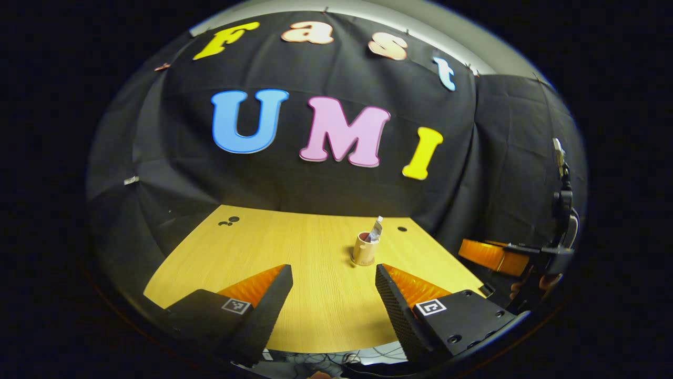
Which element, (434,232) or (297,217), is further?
(434,232)

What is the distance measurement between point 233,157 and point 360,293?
2.511ft

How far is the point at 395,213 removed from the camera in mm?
924

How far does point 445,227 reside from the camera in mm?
889

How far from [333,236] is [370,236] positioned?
0.22 metres

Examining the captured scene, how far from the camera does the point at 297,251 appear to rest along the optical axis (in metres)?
0.57

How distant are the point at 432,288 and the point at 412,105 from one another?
80.5 cm

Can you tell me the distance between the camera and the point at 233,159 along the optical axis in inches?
24.98

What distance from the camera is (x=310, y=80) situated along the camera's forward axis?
0.54 meters

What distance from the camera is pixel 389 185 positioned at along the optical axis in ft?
2.68

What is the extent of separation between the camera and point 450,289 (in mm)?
399

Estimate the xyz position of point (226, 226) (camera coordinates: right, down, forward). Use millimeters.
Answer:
(-481, 164, 618)

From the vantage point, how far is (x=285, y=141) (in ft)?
2.10

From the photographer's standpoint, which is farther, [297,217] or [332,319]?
[297,217]

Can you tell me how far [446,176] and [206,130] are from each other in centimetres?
124.9

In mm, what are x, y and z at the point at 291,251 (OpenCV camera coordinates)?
(-161, 240, 568)

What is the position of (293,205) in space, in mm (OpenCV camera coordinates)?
(-207, 65, 810)

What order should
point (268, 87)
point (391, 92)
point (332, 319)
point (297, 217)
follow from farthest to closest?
point (297, 217) → point (391, 92) → point (268, 87) → point (332, 319)

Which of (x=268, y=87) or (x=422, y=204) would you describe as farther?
(x=422, y=204)

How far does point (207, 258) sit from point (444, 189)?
3.936 feet

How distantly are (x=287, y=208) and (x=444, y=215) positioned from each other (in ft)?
3.10

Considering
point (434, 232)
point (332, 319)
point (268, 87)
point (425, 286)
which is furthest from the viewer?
point (434, 232)

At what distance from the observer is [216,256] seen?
431mm
